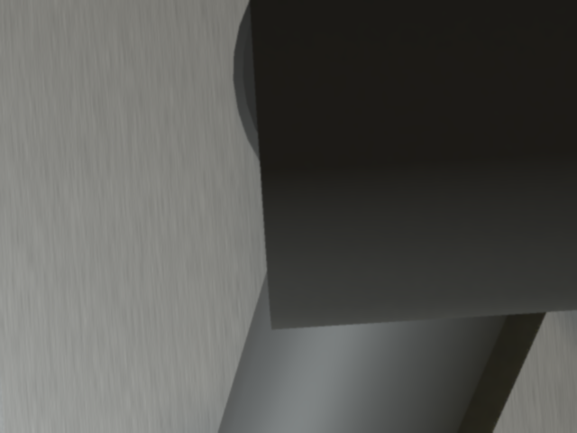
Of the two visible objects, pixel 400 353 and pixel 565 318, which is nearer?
pixel 400 353

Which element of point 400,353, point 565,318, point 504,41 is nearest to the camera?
point 504,41

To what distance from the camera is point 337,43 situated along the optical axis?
51.7 centimetres

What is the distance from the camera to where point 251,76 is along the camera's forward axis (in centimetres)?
90.3

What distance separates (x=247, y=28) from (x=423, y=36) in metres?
0.392

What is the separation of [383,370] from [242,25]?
13.86 inches

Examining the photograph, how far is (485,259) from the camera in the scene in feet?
1.733

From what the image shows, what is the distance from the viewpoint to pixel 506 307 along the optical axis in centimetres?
55.1

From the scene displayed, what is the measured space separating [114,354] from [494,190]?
0.436 metres

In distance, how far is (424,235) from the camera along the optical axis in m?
0.521

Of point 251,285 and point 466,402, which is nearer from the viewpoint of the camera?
point 466,402

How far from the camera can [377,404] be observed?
587 mm

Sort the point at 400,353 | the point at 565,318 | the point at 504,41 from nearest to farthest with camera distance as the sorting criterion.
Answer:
the point at 504,41, the point at 400,353, the point at 565,318

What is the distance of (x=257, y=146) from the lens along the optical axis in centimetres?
90.4

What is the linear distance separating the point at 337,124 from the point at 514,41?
0.147 ft

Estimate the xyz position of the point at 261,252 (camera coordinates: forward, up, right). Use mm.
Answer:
(935, -15, -11)

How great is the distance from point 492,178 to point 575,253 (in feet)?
0.097

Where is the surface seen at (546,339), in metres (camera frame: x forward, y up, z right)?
(0.933, -0.051, 0.107)

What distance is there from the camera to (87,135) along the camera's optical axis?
0.937m

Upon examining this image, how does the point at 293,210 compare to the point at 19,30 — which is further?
the point at 19,30

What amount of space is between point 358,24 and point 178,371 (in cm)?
43.1

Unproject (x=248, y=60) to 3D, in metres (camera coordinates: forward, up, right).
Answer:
(0.903, 0.062, -0.016)

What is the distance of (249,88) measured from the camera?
2.962ft
